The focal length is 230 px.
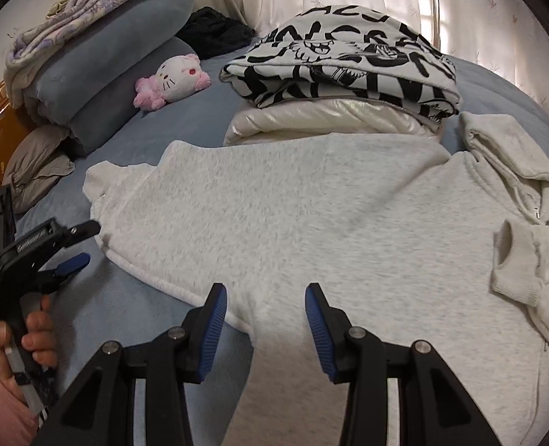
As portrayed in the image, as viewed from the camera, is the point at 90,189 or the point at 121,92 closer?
the point at 90,189

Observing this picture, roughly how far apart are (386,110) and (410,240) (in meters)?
0.134

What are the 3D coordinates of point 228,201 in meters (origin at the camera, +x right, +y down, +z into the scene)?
(-0.046, -0.022, 0.225)

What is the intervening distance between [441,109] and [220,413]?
0.343 metres

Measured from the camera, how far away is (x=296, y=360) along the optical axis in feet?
0.427

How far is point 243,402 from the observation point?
0.379 ft

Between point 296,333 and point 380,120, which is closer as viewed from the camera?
point 296,333

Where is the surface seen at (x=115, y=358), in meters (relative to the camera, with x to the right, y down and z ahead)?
(-0.054, 0.046, 0.054)

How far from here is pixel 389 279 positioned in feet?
0.504

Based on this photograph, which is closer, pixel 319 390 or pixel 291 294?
pixel 319 390

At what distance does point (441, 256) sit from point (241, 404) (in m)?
0.192

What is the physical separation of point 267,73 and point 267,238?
186mm

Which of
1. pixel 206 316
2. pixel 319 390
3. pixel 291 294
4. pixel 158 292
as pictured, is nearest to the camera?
pixel 206 316

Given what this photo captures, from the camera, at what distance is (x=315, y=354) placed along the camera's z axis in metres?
0.130

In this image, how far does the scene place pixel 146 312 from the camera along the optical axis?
0.180 metres

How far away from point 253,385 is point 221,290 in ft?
0.248

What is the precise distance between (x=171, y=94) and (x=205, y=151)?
0.382 meters

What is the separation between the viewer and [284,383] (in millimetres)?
122

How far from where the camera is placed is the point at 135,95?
528mm

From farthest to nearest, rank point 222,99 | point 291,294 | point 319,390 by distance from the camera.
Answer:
point 222,99
point 291,294
point 319,390

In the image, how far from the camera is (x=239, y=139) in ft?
1.003

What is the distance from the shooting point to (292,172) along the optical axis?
0.231 meters

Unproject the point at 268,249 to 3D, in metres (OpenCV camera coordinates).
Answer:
(-0.005, 0.022, 0.185)
